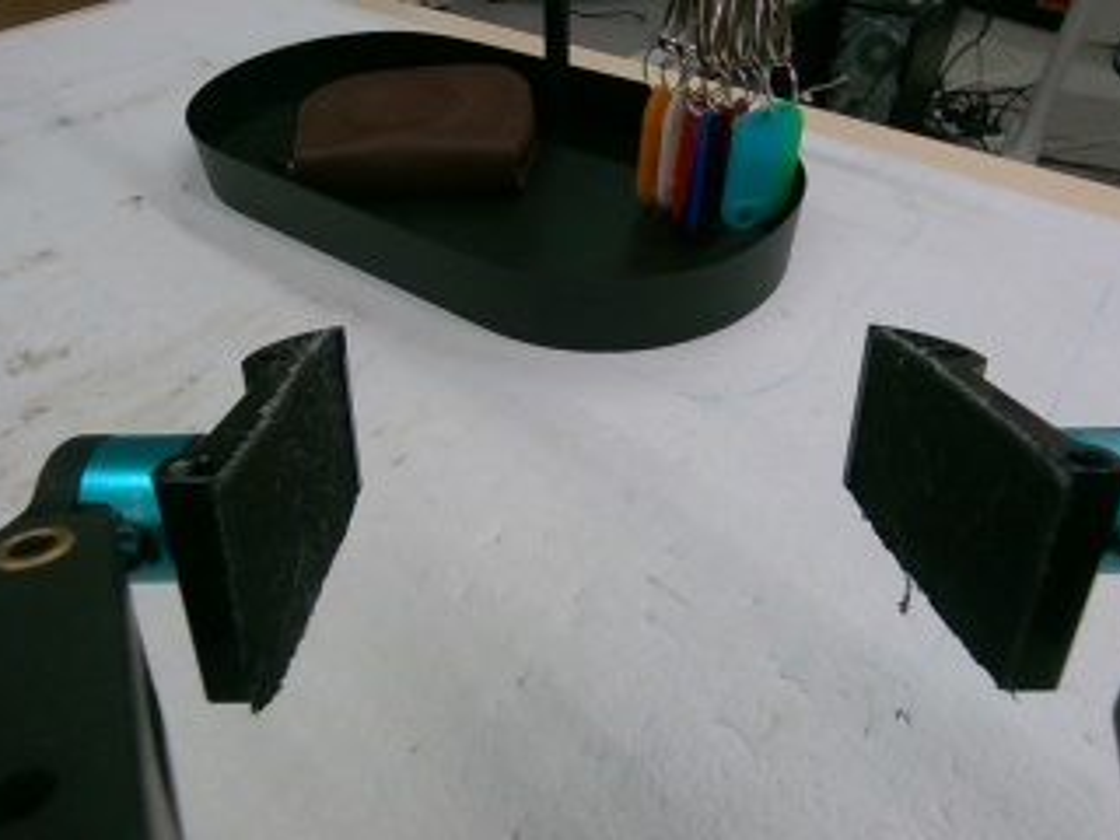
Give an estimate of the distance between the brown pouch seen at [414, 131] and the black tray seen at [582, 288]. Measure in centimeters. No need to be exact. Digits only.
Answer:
14
